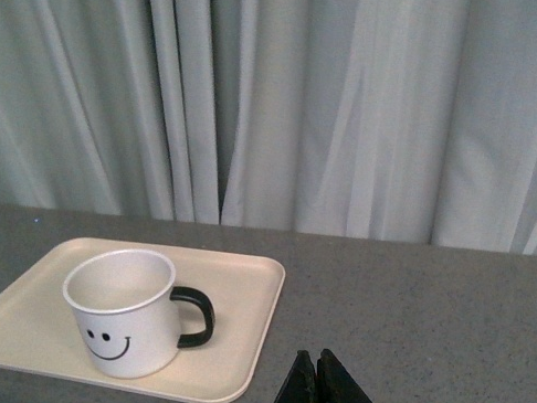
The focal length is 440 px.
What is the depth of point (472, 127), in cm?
48.5
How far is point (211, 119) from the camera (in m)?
0.558
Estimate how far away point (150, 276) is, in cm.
42.0
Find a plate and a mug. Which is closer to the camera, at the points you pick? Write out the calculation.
Plate: pixel (3, 327), depth ≈ 46.2 cm
Mug: pixel (123, 313), depth ≈ 34.2 cm
Comparison: 34.2 < 46.2
Closer: mug
